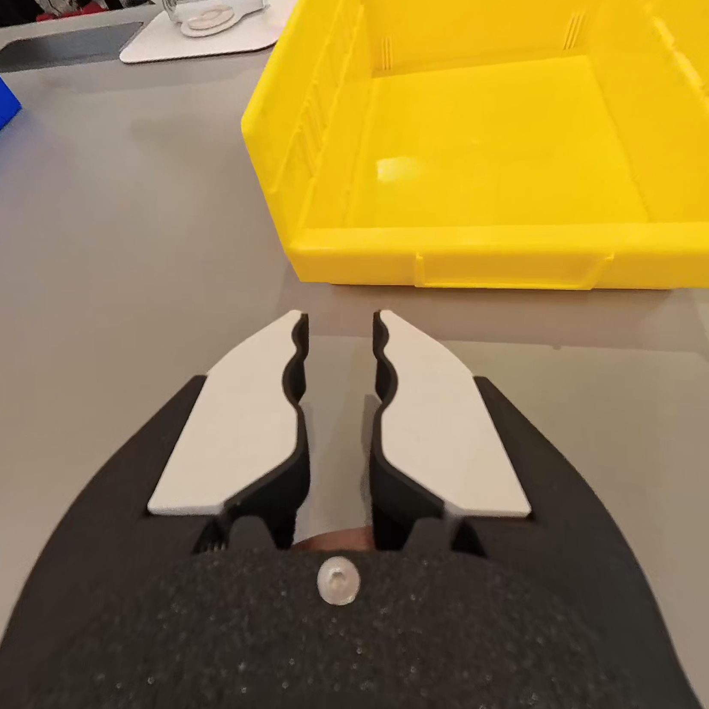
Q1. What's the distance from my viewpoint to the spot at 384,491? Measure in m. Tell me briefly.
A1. The spot at 384,491 sits 0.074 meters from the camera.

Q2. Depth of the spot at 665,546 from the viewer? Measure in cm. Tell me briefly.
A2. The spot at 665,546 appears at a camera distance of 13.7 centimeters.

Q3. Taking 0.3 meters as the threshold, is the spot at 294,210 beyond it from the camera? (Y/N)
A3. N.

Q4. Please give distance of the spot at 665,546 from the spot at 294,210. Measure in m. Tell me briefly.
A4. From the spot at 665,546 to the spot at 294,210 it is 0.206 meters.

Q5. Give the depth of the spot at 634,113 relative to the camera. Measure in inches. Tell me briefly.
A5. The spot at 634,113 appears at a camera distance of 8.8 inches.

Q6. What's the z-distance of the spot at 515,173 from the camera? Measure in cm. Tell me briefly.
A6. From where the picture was taken, the spot at 515,173 is about 23.9 centimeters away.

